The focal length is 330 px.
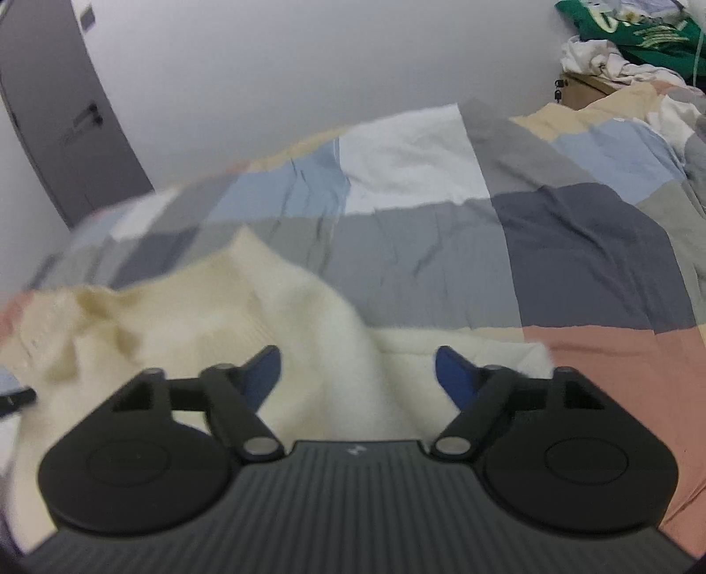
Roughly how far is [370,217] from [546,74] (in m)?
0.90

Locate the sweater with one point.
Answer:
(132, 326)

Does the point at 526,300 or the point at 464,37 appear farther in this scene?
the point at 464,37

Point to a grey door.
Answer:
(58,115)

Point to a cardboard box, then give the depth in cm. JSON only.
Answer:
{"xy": [582, 86], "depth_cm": 63.7}

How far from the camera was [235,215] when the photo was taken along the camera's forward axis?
1.607 ft

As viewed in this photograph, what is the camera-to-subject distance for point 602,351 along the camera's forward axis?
180mm

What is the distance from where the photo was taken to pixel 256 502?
4.2 cm

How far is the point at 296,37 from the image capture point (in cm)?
80.4

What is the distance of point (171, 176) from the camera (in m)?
1.23

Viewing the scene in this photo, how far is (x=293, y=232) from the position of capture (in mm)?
403

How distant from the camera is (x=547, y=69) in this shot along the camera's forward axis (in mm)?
744

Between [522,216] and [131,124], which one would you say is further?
[131,124]

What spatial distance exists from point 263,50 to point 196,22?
0.29m

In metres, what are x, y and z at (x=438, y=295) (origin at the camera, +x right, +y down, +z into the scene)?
(0.067, 0.014, 0.265)

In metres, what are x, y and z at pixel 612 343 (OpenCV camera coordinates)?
(0.184, 0.047, 0.180)

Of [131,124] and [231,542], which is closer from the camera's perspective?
[231,542]

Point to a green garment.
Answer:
[636,31]

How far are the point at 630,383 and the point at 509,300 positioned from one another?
119 mm

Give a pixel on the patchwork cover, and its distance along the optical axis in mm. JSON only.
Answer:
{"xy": [573, 247], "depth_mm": 251}

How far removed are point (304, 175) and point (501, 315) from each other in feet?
1.26

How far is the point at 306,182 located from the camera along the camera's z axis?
0.49 meters
